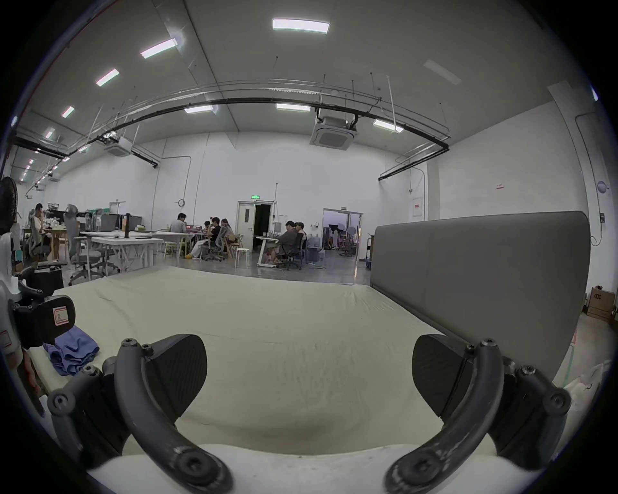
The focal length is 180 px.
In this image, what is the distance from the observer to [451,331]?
56.0 centimetres

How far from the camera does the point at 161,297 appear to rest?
723 mm

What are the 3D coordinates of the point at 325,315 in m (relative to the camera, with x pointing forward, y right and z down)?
(0.832, 0.078, 0.328)

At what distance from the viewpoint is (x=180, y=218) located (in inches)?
171.41

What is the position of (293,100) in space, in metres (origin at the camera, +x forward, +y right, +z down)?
(3.129, -0.328, -3.168)

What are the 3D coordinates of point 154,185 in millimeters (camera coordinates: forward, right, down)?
(6251, -7239, -2913)

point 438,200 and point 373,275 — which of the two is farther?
point 438,200

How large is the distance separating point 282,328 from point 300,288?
605 mm

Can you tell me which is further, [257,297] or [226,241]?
[226,241]

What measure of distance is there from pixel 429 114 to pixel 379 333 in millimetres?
6822

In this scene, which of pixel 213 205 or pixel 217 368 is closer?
pixel 217 368

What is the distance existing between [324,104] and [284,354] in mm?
4316

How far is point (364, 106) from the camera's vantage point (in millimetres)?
4474

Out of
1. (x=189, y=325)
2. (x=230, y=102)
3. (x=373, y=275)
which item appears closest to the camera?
(x=189, y=325)

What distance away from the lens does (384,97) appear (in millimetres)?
3934

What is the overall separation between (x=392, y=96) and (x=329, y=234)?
5786 millimetres

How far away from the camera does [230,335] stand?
0.556 meters

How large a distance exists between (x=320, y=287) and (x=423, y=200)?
7619mm

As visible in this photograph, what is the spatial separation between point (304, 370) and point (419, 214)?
839.0cm

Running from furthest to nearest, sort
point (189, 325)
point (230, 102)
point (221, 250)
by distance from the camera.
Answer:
1. point (221, 250)
2. point (230, 102)
3. point (189, 325)

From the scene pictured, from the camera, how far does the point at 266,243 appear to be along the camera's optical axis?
4.591m

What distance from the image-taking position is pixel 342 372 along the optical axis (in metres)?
0.428

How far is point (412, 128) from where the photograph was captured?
11.063 feet
